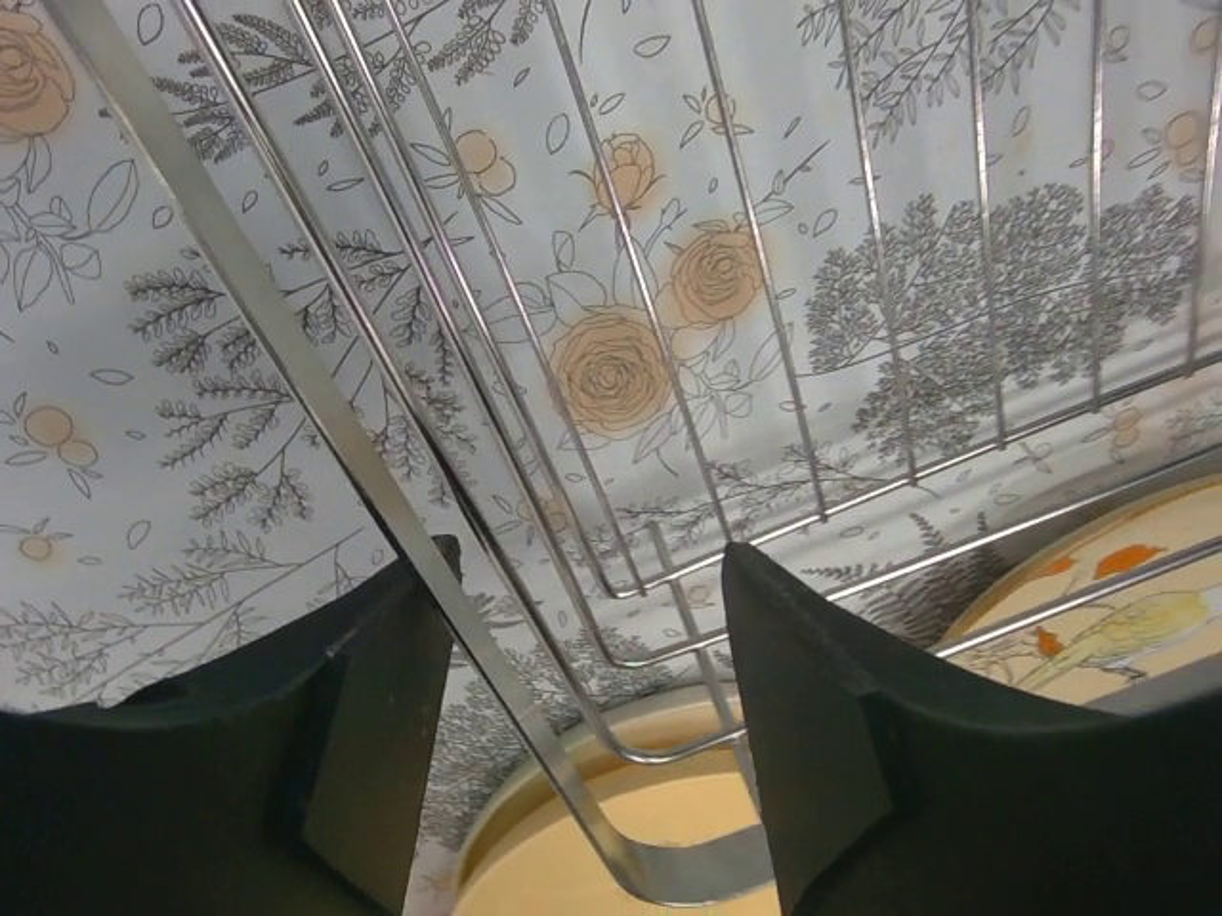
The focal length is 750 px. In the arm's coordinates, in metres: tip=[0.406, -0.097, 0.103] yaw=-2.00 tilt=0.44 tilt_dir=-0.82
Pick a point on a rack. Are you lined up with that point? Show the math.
Rack: pixel (455, 304)
Spot straight below the gripper: (542, 399)
Offset right in the image: about -0.023 m
Offset up in the image: about 0.030 m
Image right, in the arm's axes = (cos(yaw), sin(yaw)) = (cos(-2.00), sin(-2.00)) = (-0.416, -0.909)
Image up, in the arm's axes = (-sin(yaw), cos(yaw)) = (0.909, -0.416)
Move = offset right * image right + offset up * image up = -0.023 * (-0.416, -0.909) + 0.030 * (0.909, -0.416) = (0.037, 0.008) m
Target = tip + move = (0.406, -0.097) + (0.037, 0.008) = (0.443, -0.089) m
Distance to move = sqrt(0.037^2 + 0.008^2) = 0.038 m
Lined up (within 0.02 m)? 0.038 >= 0.02, so no
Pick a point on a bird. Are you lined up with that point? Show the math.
Bird: pixel (1142, 628)
Spot straight below the gripper: (542, 399)
Offset right in the image: about 0.245 m
Offset up in the image: about -0.114 m
Image right, in the arm's axes = (cos(yaw), sin(yaw)) = (cos(-2.00), sin(-2.00)) = (-0.416, -0.909)
Image up, in the arm's axes = (-sin(yaw), cos(yaw)) = (0.909, -0.416)
Move = offset right * image right + offset up * image up = 0.245 * (-0.416, -0.909) + (-0.114) * (0.909, -0.416) = (-0.206, -0.175) m
Target = tip + move = (0.406, -0.097) + (-0.206, -0.175) = (0.200, -0.272) m
Distance to move = sqrt((-0.206)^2 + (-0.175)^2) = 0.270 m
Lined up (within 0.02 m)? 0.270 >= 0.02, so no
